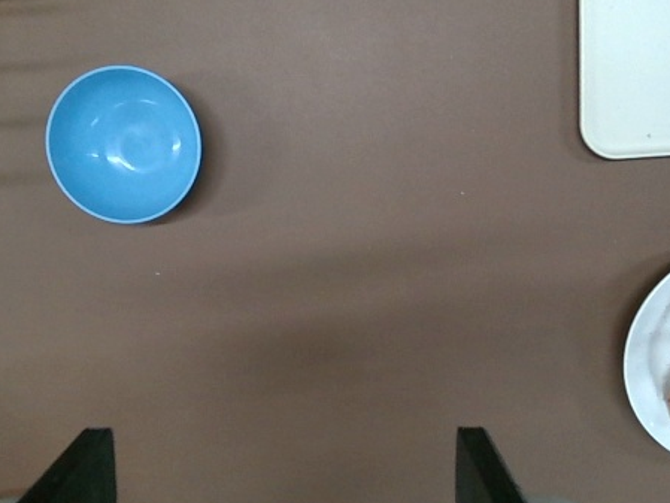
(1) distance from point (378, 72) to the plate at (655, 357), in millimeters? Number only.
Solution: 380
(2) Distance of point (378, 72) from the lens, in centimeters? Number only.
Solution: 52.5
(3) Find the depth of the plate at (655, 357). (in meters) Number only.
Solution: 0.564
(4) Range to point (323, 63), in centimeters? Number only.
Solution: 52.4
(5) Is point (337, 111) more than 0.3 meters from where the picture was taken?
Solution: Yes
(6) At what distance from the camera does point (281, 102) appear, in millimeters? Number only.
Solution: 530
